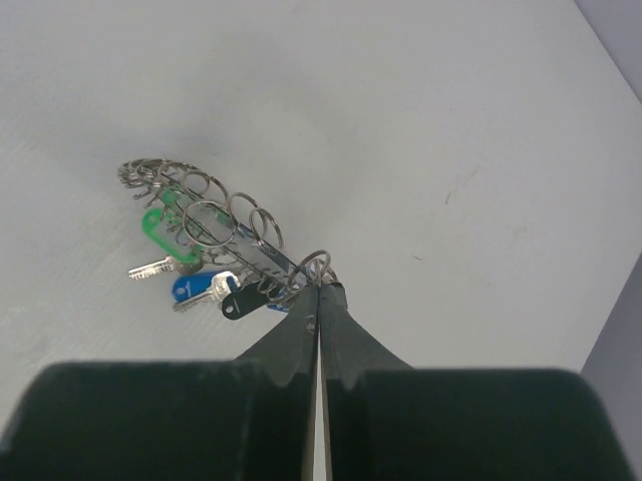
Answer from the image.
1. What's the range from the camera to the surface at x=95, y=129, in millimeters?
269 mm
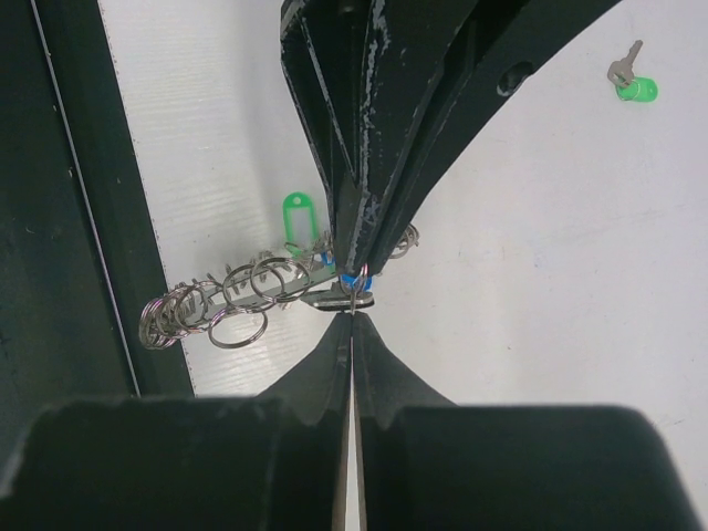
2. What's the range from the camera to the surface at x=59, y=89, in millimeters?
265 mm
